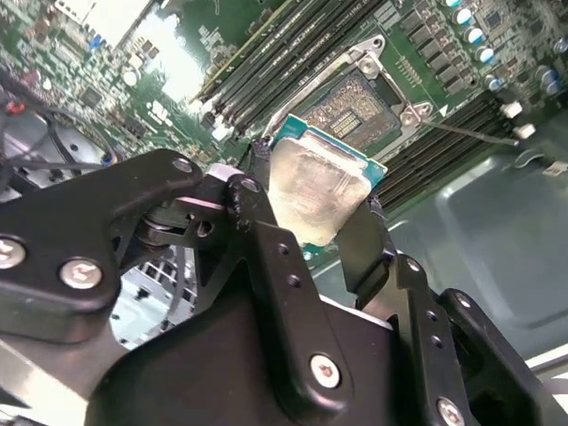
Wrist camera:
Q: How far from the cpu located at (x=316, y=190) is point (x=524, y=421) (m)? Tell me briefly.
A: 0.095 m
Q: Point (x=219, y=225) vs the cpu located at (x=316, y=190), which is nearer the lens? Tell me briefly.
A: Closer: point (x=219, y=225)
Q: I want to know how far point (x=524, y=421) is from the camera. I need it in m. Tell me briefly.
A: Looks like 0.081 m.
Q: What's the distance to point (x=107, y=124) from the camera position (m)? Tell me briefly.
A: About 0.261 m from the camera.
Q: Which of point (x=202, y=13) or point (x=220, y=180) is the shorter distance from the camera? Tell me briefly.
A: Should be point (x=220, y=180).
